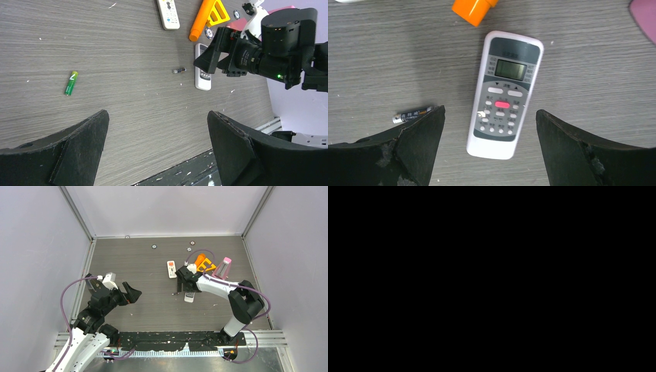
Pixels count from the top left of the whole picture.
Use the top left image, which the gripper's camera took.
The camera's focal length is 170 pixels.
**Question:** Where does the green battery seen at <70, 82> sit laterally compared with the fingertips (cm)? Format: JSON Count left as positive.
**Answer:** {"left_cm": 15.5}

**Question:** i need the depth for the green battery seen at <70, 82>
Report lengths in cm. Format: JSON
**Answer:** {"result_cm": 28.3}

